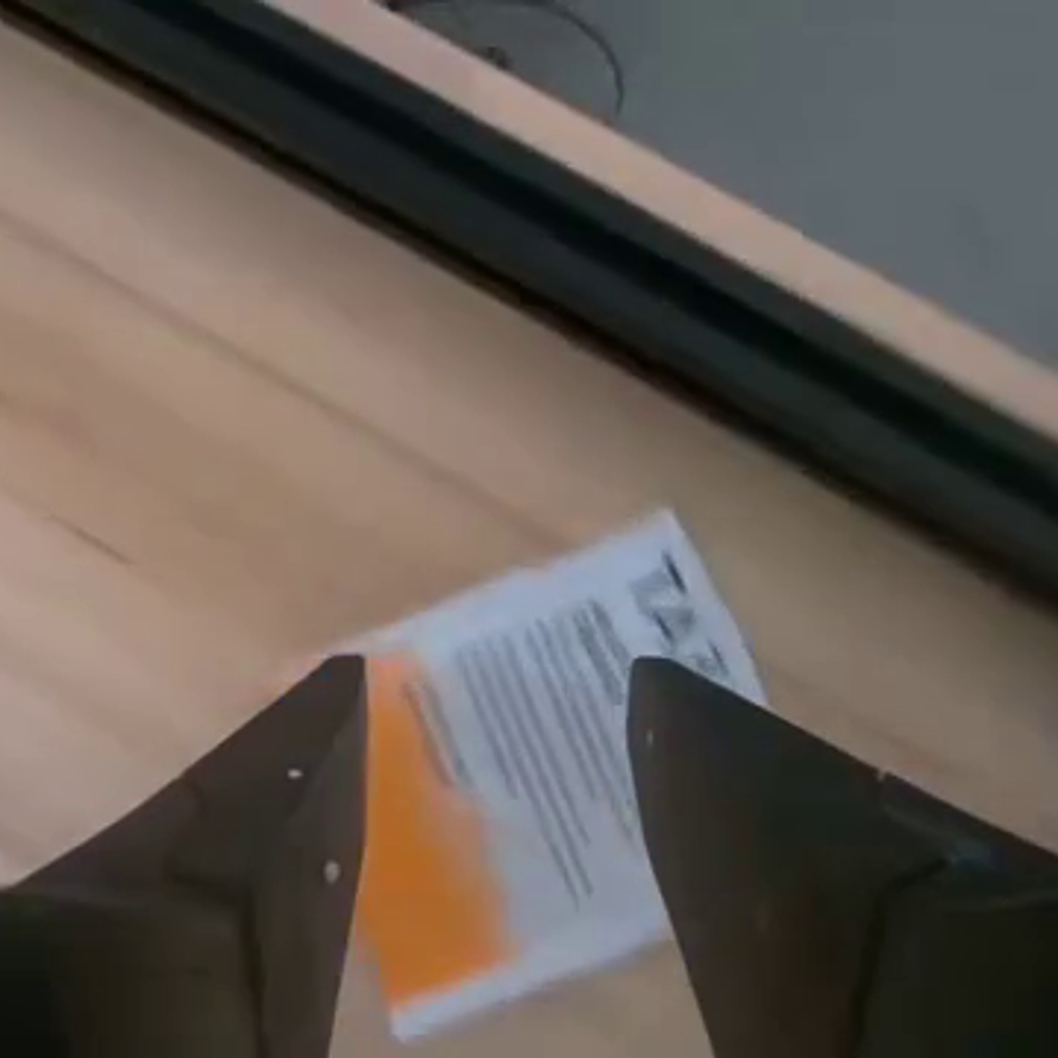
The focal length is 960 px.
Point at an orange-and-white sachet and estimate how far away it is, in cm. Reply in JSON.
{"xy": [515, 771], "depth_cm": 16.5}
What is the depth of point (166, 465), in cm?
17.6
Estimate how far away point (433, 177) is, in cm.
16.9
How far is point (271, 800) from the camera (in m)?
0.069
